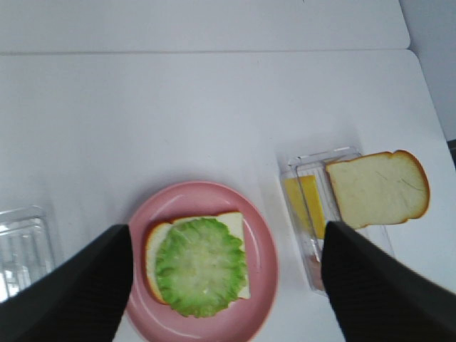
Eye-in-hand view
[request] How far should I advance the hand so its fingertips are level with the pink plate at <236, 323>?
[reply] 24.4 cm or so.
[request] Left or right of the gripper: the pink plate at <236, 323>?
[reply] Right, that's it.
